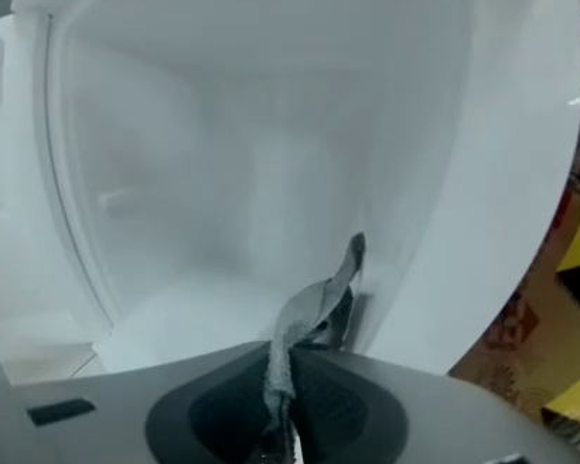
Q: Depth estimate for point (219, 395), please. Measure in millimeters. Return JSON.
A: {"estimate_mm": 60}
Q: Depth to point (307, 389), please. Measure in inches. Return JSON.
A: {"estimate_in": 3.2}
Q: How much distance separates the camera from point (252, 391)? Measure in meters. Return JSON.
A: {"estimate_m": 0.077}
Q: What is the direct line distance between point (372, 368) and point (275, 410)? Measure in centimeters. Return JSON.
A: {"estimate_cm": 5.2}
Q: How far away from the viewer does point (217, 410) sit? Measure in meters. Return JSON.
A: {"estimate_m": 0.059}
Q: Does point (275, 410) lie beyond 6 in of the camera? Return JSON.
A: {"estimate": false}
